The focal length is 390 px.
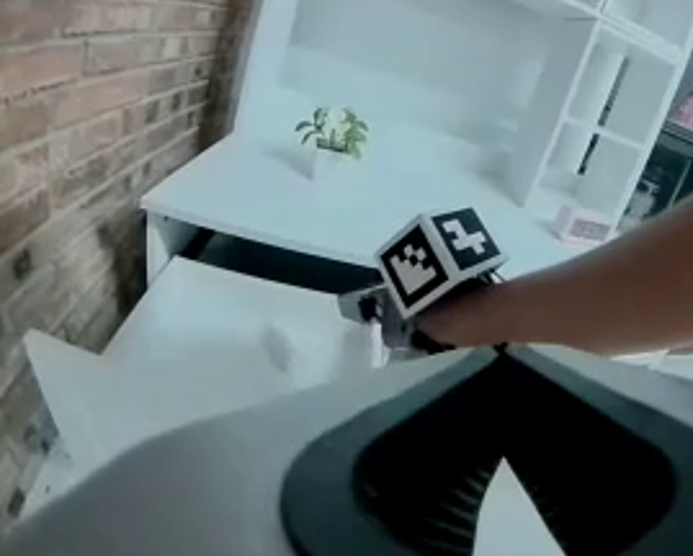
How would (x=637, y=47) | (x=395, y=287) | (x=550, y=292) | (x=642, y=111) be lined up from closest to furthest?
(x=550, y=292), (x=395, y=287), (x=637, y=47), (x=642, y=111)

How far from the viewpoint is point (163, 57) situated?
0.659m

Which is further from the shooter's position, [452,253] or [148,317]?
[148,317]

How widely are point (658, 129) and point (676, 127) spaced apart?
940 mm

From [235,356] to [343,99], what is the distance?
74.8cm

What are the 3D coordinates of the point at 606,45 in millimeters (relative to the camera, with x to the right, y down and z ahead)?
(702, -636, 777)

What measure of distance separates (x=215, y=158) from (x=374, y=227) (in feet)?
1.065

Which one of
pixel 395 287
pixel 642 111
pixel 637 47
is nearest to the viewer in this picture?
pixel 395 287

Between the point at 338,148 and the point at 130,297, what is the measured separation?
1.823 feet

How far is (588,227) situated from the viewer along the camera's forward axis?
737mm

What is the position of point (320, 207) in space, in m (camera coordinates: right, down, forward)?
(-0.044, -0.113, 0.651)

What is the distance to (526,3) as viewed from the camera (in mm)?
742

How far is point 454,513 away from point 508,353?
1.76 inches

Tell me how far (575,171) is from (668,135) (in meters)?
0.748

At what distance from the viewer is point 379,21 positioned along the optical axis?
0.892 m

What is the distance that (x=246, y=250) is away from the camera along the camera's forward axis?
87.3 cm

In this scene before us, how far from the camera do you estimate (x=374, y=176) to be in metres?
0.808

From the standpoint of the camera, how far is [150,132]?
738mm

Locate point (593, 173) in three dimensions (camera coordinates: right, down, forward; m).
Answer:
(0.722, -0.285, 0.962)

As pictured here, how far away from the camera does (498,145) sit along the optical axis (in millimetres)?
1050

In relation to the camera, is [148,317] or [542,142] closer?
[148,317]

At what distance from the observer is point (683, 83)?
117.8cm

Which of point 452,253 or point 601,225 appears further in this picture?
point 601,225
